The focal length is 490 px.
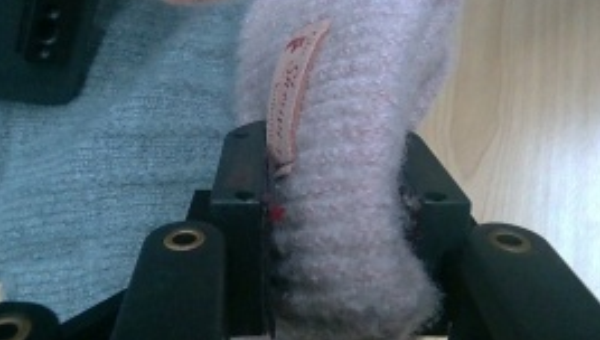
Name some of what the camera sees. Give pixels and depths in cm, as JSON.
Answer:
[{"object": "fuzzy pale pink cuff", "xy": [359, 137], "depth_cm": 8.4}]

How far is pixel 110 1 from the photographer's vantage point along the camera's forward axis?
131 mm

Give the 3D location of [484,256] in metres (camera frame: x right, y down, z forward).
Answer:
(0.026, 0.012, 0.070)

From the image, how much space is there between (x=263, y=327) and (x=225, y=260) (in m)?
0.02

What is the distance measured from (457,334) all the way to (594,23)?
246mm

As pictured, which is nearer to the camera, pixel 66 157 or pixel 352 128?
pixel 352 128

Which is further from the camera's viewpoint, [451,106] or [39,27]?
[451,106]

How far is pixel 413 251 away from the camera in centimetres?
7.9

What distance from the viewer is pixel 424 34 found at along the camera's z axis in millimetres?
97

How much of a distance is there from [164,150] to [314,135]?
48 millimetres

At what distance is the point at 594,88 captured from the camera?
24.7 cm

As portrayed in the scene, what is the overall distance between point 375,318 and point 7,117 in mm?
107

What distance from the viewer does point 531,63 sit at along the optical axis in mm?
258

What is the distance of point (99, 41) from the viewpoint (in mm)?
125

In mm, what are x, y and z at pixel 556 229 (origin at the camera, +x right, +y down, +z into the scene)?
(116, 27, 228)

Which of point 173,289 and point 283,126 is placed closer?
point 173,289

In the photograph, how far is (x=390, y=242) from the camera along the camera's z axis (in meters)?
0.08

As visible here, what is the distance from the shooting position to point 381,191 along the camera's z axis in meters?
0.08
